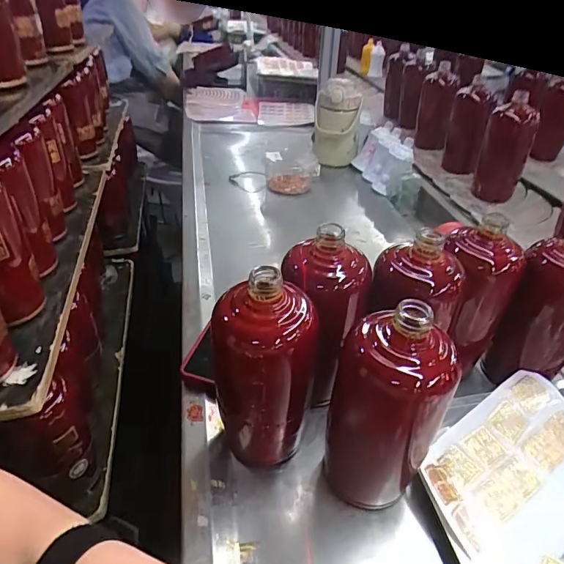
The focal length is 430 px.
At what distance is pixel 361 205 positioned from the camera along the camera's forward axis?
1.046m

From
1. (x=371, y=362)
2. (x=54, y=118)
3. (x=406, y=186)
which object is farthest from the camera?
(x=406, y=186)

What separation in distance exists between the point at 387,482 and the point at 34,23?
775 millimetres

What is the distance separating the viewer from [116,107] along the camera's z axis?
122.9cm

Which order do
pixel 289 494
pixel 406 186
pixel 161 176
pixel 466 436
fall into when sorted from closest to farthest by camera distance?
pixel 289 494
pixel 466 436
pixel 406 186
pixel 161 176

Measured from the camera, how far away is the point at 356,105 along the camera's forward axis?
1012 mm

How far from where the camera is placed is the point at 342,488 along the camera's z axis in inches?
14.71

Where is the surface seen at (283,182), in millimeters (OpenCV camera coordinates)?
(2, -223, 969)

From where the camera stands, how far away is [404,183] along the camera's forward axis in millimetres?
873

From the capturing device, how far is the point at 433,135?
3.662 feet

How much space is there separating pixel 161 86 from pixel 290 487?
1.493 meters

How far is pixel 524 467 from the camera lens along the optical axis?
1.337 ft

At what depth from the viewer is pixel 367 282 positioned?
39.2cm

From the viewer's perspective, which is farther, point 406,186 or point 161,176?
point 161,176

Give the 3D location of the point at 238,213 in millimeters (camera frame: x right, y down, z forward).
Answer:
(-86, -134, 852)

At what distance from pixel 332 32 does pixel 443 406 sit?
117.3 cm

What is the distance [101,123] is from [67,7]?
0.242 m

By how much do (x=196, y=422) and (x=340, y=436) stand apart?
14.4 cm

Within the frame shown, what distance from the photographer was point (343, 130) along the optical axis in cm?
102.3

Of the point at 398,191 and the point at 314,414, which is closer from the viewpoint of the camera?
the point at 314,414

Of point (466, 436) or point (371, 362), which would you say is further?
point (466, 436)

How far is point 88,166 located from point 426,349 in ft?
2.636

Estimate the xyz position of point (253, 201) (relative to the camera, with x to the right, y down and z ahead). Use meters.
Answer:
(-0.063, -0.173, 0.938)
